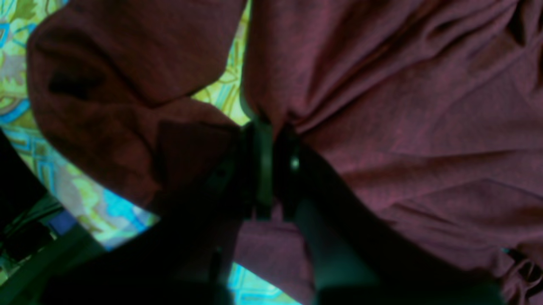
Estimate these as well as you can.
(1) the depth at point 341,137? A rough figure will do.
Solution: ~11 centimetres
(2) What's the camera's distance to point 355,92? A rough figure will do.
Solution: ~11 centimetres
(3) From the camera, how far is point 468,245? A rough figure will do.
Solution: ~14 centimetres
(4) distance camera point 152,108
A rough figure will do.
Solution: ~10 centimetres
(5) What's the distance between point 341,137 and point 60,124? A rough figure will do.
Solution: ~12 centimetres
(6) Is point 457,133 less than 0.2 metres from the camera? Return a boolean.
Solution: True
